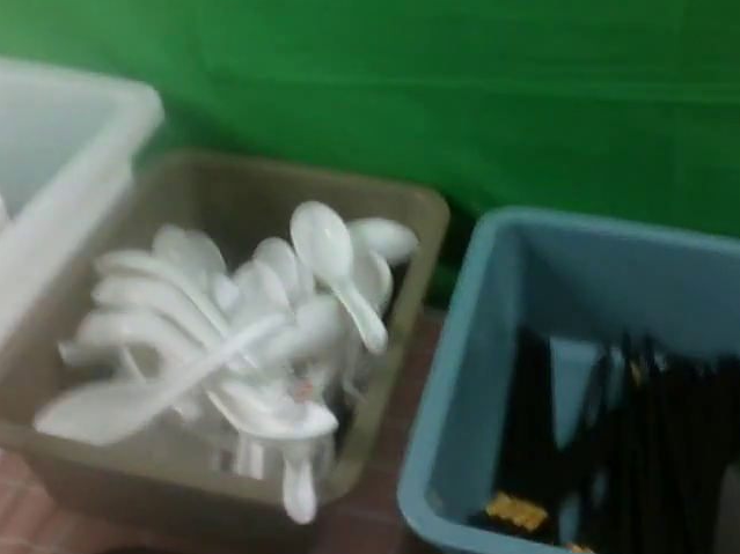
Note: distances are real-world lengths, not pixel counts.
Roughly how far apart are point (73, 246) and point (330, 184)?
0.179 metres

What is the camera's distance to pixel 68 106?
73.8 cm

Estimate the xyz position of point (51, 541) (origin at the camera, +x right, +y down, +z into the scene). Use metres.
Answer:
(-0.184, 0.154, 0.620)

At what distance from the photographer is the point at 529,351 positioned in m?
0.736

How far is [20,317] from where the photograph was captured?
64.1 centimetres

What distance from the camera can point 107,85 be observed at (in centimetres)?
73.4

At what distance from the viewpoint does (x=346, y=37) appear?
2.259ft

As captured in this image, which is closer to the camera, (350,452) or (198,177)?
(350,452)

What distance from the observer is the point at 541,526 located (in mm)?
618

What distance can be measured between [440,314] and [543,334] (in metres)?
0.077

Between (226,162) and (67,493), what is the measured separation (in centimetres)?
26.2

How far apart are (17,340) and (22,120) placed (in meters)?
0.211

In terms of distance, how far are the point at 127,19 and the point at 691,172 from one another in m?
0.397

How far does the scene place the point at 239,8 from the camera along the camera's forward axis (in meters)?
0.699

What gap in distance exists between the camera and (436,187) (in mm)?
746

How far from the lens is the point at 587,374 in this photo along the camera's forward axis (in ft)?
2.399

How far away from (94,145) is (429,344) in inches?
10.53

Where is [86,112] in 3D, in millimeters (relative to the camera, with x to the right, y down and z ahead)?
(-196, -114, 737)

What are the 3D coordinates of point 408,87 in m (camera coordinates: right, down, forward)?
(0.026, -0.127, 0.700)
